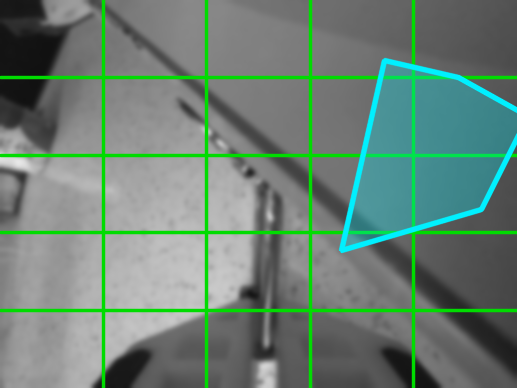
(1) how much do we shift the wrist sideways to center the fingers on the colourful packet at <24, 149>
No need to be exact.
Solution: Left: 253 mm
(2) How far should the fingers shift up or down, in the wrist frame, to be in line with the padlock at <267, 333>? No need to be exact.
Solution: Down: 11 mm
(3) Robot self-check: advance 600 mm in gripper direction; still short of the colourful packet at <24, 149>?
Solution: Nope
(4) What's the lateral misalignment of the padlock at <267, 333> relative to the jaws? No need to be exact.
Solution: Right: 1 mm
